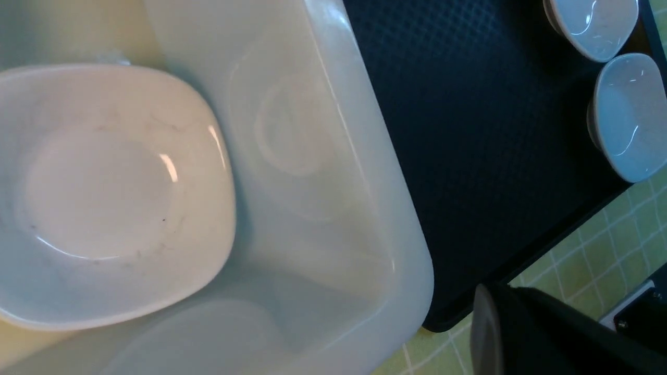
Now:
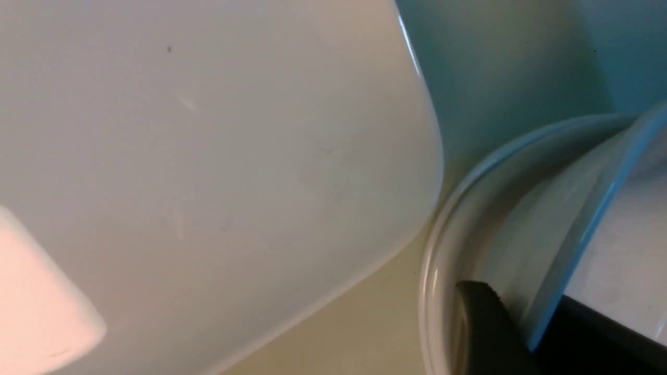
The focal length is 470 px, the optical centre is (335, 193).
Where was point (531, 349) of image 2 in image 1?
on the gripper
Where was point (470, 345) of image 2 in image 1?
on the gripper
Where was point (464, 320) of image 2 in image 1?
on the gripper
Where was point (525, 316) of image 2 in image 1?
on the gripper
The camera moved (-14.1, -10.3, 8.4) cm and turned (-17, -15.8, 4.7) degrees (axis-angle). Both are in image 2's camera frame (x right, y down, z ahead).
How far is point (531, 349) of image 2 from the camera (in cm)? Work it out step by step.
Same point in image 1: it moves with the camera, so can't triangulate
Estimated depth ≈ 10.0 cm
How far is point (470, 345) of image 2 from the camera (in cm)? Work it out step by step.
Same point in image 1: it moves with the camera, so can't triangulate
Estimated depth ≈ 8.8 cm
